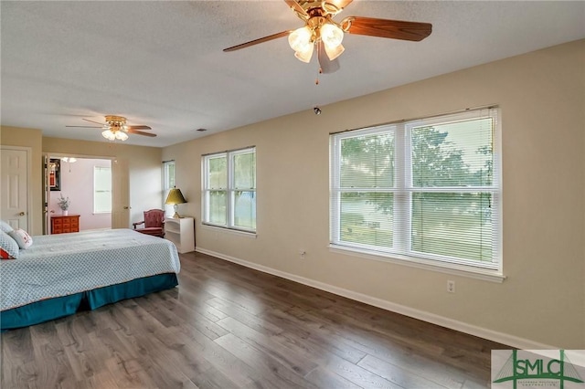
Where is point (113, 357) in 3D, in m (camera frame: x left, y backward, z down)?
(1.42, -2.21, 1.29)

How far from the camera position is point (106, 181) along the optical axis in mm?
8352

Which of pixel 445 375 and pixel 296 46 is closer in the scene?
pixel 296 46

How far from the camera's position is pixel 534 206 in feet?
7.53

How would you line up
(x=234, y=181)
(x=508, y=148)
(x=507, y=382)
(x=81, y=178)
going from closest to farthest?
(x=507, y=382) → (x=508, y=148) → (x=234, y=181) → (x=81, y=178)

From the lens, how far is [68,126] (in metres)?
4.61

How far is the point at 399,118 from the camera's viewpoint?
3.01 metres

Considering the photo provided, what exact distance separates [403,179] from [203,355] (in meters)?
2.54

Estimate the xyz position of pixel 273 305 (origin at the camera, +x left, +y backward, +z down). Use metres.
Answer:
(0.22, -3.22, 1.28)

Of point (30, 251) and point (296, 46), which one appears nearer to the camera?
point (296, 46)

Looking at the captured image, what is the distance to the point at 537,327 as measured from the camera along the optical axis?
89.0 inches

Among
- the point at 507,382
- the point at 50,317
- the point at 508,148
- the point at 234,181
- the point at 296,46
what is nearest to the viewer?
the point at 296,46

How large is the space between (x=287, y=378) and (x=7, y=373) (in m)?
2.03

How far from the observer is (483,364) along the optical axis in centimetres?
211

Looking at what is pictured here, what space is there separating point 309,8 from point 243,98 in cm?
207

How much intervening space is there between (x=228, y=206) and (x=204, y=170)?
3.68 feet

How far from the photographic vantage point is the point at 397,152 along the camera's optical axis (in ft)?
10.1

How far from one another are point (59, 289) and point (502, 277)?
428cm

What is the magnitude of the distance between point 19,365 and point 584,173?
14.7 ft

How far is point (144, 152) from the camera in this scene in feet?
22.3

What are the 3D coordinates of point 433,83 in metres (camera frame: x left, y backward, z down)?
(-1.42, -2.80, -1.12)

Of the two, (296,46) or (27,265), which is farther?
(27,265)

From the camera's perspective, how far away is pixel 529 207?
7.59 feet
